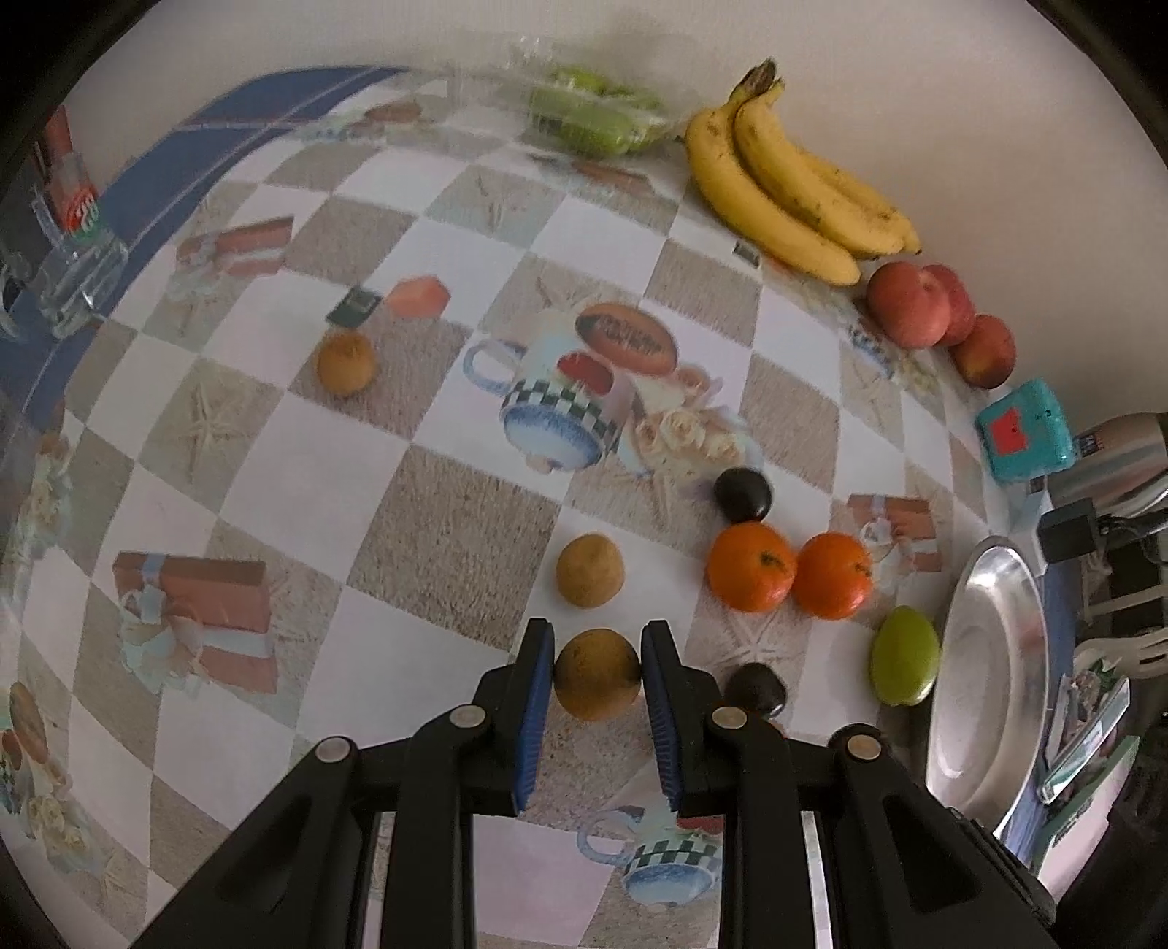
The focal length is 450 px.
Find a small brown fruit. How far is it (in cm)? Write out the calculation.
Location: (590, 568)
Edges: (590, 533), (590, 607)
Size in the image = 607 − 533 = 74 px
Real size ≈ 2.6 cm
Depth = focal length × real size / size in the image = 450 × 2.6 / 74 = 15.8 cm
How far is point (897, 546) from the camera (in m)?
0.226
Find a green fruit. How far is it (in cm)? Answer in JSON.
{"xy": [906, 647], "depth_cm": 17.6}
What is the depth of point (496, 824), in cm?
13.6
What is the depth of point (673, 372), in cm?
21.0
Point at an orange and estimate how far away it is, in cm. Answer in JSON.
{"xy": [752, 561], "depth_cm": 16.4}
